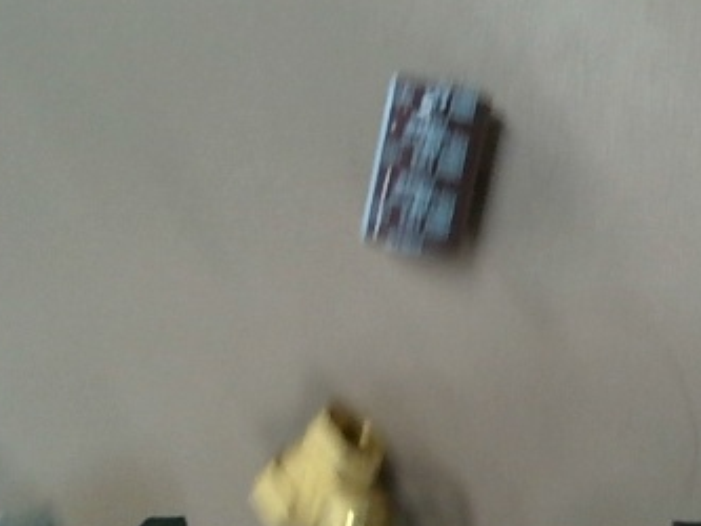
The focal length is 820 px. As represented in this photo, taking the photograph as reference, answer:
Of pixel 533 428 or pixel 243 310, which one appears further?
pixel 243 310

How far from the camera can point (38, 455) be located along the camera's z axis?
12.18 inches

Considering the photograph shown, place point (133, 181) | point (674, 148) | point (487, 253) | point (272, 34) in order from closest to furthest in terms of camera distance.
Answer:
point (674, 148), point (487, 253), point (272, 34), point (133, 181)

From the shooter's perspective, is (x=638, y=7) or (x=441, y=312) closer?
(x=638, y=7)

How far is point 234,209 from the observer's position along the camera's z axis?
0.905 feet

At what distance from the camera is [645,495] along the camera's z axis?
229 mm

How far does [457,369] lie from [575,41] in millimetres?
105

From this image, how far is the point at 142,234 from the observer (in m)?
0.289

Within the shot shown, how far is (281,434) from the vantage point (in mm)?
273

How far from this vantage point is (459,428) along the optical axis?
9.82 inches

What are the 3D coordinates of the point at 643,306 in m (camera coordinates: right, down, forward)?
(0.085, 0.013, 0.227)

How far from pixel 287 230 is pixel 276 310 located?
0.026 metres

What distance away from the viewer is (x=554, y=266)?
0.776ft

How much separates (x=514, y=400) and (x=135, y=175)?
14.8cm

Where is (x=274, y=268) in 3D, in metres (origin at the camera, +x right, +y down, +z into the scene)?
(-0.023, 0.002, 0.271)

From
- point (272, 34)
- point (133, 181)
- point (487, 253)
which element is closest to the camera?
point (487, 253)

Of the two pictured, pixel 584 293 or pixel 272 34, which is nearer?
pixel 584 293

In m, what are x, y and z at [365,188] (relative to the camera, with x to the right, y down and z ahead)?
(0.005, -0.023, 0.259)

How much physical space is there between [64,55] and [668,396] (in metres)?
0.230

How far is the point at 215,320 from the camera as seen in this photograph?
280mm

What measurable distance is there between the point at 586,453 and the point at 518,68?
11.6 cm

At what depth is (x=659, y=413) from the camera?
0.226 metres

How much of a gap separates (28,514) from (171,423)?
0.206 feet
